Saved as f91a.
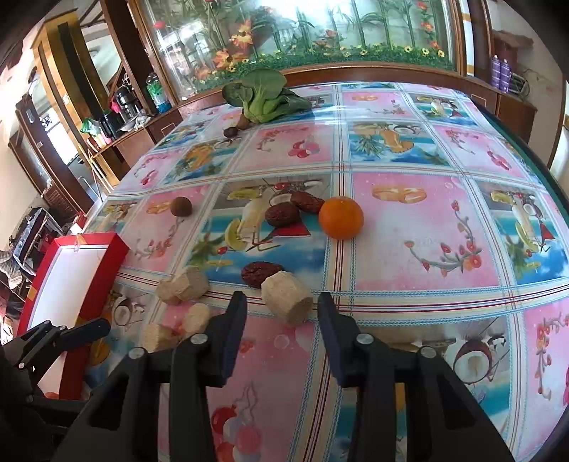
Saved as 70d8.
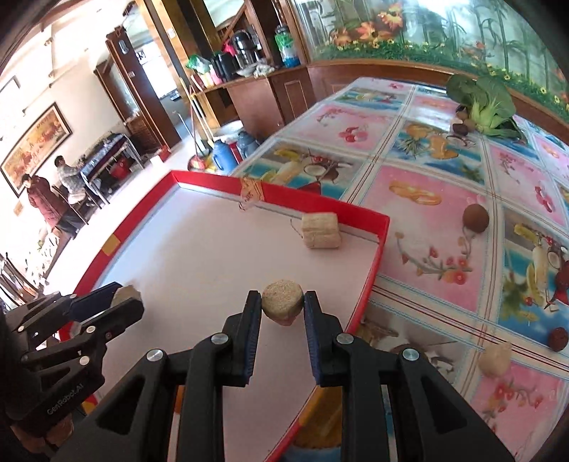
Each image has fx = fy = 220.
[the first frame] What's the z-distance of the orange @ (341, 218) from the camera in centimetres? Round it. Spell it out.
Fifteen centimetres.
